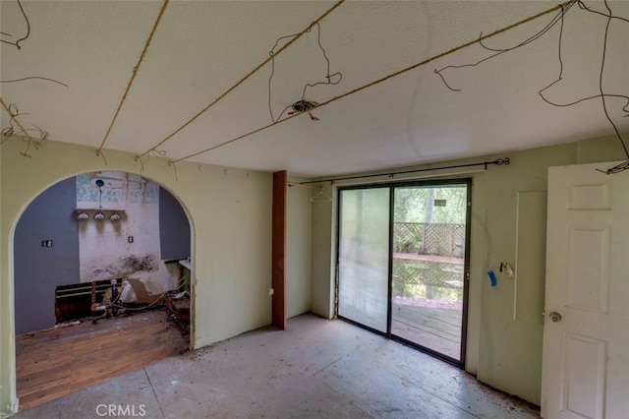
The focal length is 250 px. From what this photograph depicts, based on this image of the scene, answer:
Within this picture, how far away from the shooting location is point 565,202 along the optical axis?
6.55ft

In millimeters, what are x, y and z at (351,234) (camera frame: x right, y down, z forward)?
(581, 395, 3994)

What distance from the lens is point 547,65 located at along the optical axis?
3.18 feet

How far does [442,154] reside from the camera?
8.34 feet

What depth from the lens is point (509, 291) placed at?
95.2 inches

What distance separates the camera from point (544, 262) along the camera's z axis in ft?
7.24

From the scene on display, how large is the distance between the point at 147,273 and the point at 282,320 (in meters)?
3.38

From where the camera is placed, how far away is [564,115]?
4.88 ft

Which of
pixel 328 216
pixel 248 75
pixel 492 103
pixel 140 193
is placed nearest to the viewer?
pixel 248 75

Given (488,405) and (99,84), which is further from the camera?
(488,405)

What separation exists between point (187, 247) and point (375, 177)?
4503 mm

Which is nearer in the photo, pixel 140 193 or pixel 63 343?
pixel 63 343

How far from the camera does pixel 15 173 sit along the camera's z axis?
6.77ft

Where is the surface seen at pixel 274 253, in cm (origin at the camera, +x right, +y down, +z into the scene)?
(-61, 67, 385)

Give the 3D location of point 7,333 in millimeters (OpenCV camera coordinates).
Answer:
(-2500, 1012, 2061)

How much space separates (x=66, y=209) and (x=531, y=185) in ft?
21.5

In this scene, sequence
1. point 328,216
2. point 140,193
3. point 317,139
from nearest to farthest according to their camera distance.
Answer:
point 317,139, point 328,216, point 140,193

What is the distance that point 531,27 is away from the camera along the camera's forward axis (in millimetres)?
770

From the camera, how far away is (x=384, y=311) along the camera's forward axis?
3.54 meters

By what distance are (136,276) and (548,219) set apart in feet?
21.1

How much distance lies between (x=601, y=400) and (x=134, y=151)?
14.6 feet

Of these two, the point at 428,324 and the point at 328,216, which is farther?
the point at 328,216

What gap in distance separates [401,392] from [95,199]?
18.7ft
